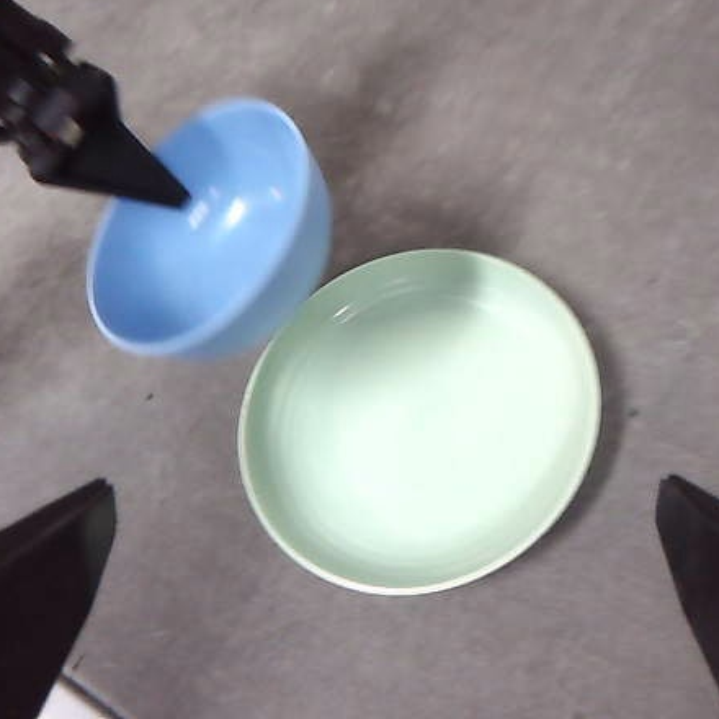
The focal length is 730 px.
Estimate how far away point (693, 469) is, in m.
0.369
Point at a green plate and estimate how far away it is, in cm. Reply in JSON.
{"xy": [420, 420], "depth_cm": 41.5}
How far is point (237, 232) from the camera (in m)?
0.415
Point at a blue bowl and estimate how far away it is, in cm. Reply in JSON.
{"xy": [209, 229], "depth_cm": 42.0}
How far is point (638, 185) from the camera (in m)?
0.458
